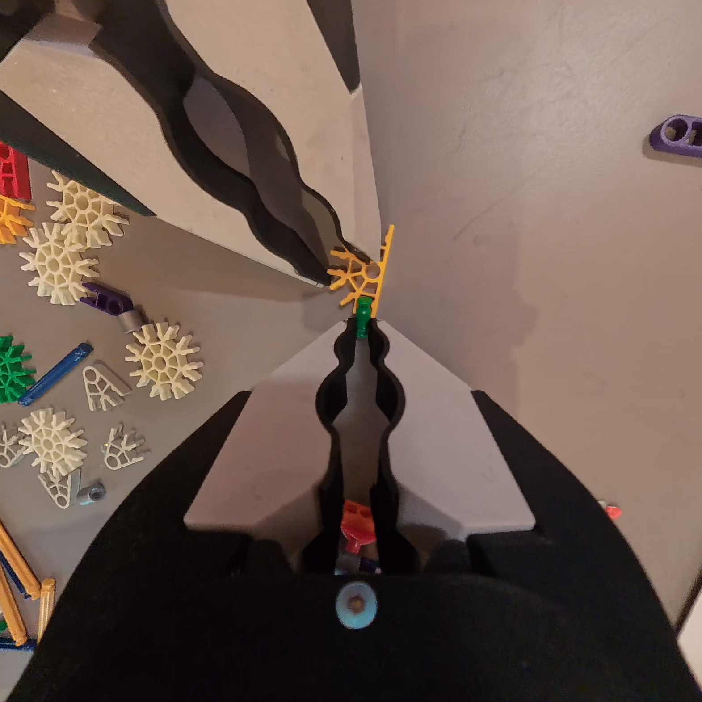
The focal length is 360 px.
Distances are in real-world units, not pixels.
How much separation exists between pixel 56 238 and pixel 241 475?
17.2 cm

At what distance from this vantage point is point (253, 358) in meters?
0.172

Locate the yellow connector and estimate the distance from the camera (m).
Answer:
[361, 273], 0.148 m

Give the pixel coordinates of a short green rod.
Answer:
(363, 315)

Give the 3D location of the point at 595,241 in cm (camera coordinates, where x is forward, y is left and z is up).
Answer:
(13.3, -9.2, 4.1)

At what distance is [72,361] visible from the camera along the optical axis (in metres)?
0.186

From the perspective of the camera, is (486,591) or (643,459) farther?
(643,459)

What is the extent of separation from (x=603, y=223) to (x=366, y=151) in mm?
95

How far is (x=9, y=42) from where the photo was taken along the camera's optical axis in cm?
7.5

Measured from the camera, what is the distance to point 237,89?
0.085 m

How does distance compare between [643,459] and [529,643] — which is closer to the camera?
[529,643]

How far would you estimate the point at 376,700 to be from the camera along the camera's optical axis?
4.1 centimetres

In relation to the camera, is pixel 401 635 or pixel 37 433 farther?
pixel 37 433

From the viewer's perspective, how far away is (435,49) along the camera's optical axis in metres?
0.132

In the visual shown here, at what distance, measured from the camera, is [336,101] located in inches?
3.41

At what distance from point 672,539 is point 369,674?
0.576 feet

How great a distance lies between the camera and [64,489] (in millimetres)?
206

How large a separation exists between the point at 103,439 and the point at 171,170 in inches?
6.39

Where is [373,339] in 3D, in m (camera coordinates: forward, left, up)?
(0.124, -0.008, 0.004)
